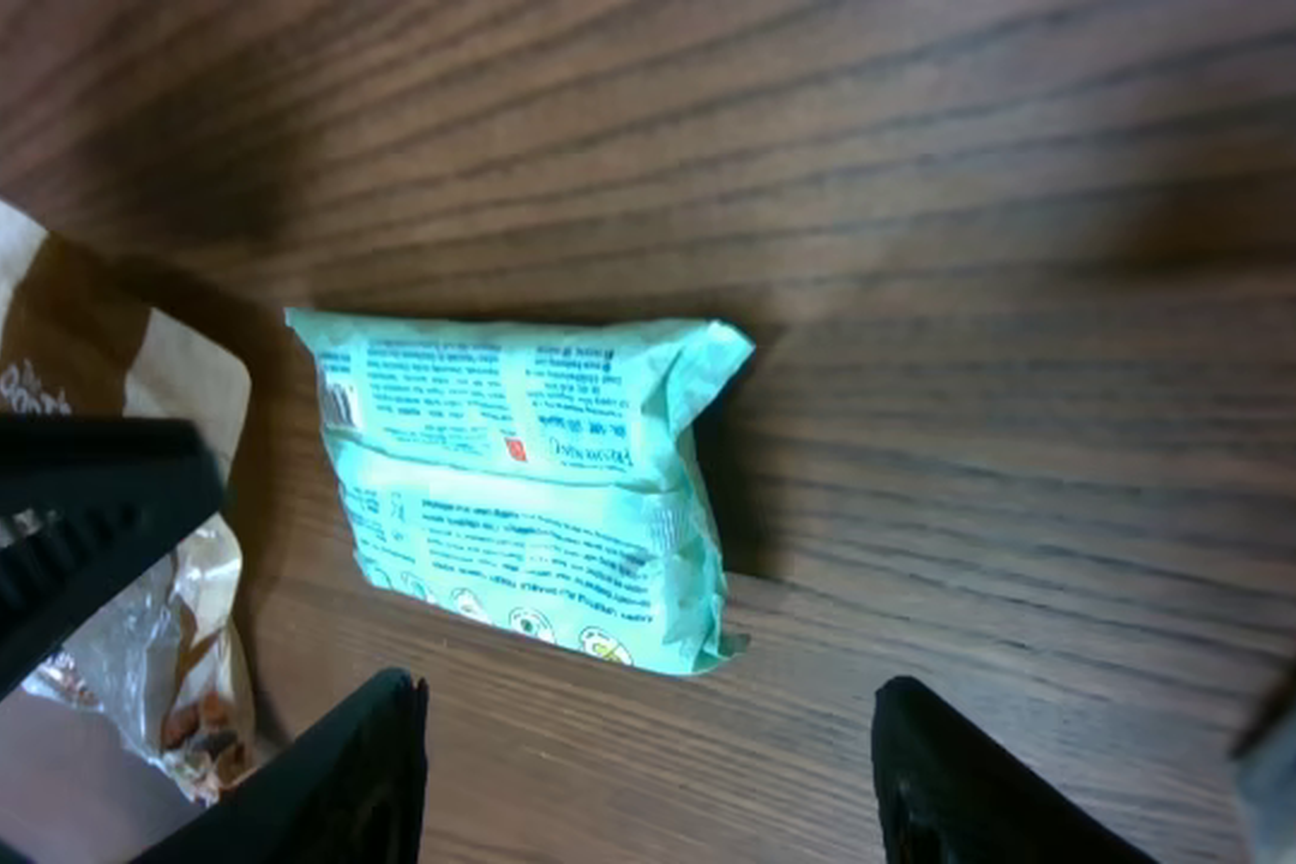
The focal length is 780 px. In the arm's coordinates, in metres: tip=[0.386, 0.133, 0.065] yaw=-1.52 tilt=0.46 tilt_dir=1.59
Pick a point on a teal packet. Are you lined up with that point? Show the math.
Teal packet: pixel (505, 428)
Going straight down, the gripper lands at: (836, 472)
Gap right in the image ≈ -0.060 m
Gap up in the image ≈ 0.008 m
Image right, in the arm's axes = (cos(yaw), sin(yaw)) = (cos(-1.52), sin(-1.52)) = (0.051, -0.999)
Image up, in the arm's axes = (-sin(yaw), cos(yaw)) = (0.999, 0.051)
Move = gap right × image right + gap up × image up = -0.060 × (0.051, -0.999) + 0.008 × (0.999, 0.051) = (0.005, 0.060) m
New position = tip + move = (0.386, 0.133) + (0.005, 0.060) = (0.391, 0.193) m
Length of the move = √(0.005² + 0.060²) = 0.060 m
Lined up (within 0.02 m)? 0.060 ≥ 0.02, so no
